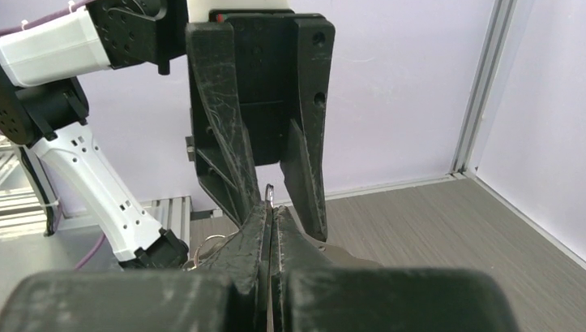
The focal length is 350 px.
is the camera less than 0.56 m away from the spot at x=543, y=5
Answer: nope
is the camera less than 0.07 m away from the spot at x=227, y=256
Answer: nope
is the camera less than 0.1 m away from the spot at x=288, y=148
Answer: nope
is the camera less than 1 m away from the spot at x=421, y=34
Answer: yep
